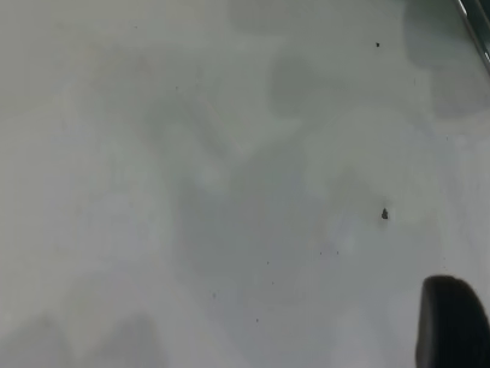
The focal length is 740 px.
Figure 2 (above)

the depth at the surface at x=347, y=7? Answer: From the lens, the surface at x=347, y=7 is about 318 mm away.
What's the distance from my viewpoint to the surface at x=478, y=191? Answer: From where the picture was taken, the surface at x=478, y=191 is about 344 mm away.
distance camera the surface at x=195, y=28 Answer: The estimated depth of the surface at x=195, y=28 from the camera is 272 mm.
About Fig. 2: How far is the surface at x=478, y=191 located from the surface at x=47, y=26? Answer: Measured in 3D, the distance from the surface at x=478, y=191 to the surface at x=47, y=26 is 210 mm.
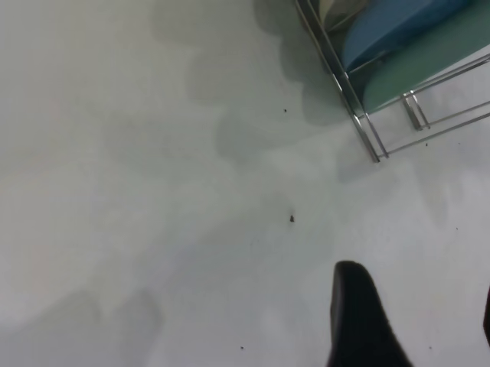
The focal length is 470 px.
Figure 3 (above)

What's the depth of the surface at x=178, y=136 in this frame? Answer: From where the picture was taken, the surface at x=178, y=136 is about 267 mm away.
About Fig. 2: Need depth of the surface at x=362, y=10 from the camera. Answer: The distance between the lens and the surface at x=362, y=10 is 324 mm.
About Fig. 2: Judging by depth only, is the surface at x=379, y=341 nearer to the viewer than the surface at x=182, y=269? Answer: no
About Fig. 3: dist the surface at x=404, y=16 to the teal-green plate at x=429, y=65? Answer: From the surface at x=404, y=16 to the teal-green plate at x=429, y=65 it is 34 mm.
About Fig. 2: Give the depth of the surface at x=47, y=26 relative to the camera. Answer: The surface at x=47, y=26 has a depth from the camera of 239 mm.
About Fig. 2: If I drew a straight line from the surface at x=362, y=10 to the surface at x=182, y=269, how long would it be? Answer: In the real scene, the surface at x=362, y=10 and the surface at x=182, y=269 are separated by 149 mm, point to point.
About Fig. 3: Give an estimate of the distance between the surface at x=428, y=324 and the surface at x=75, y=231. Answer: The surface at x=428, y=324 and the surface at x=75, y=231 sit about 290 mm from each other.
